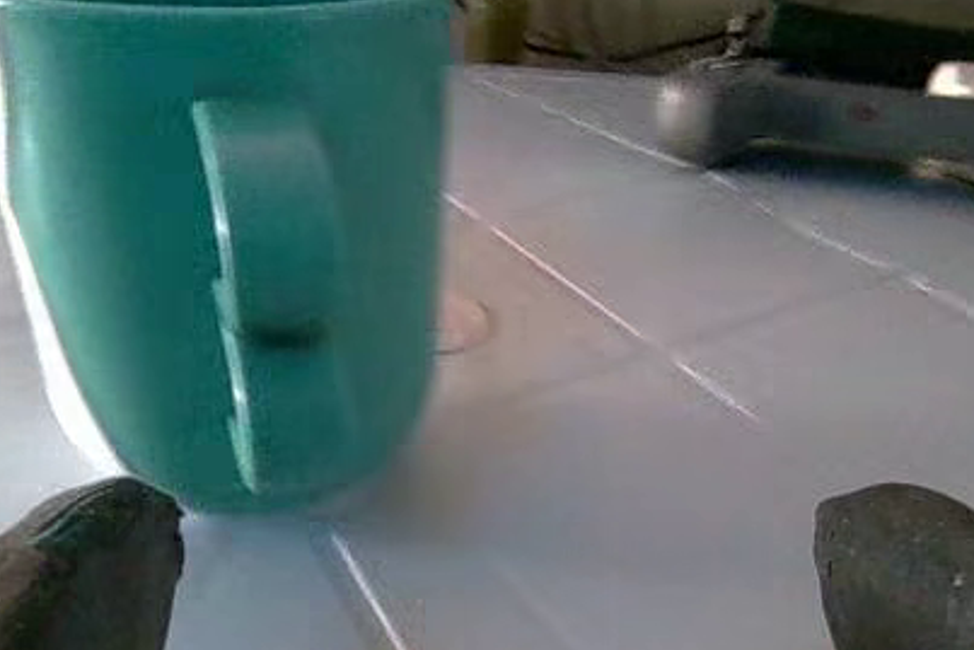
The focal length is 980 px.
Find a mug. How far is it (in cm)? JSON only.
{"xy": [235, 218], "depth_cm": 12.1}
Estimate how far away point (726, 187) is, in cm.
38.8
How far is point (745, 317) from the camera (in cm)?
27.7
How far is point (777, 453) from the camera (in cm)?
21.5
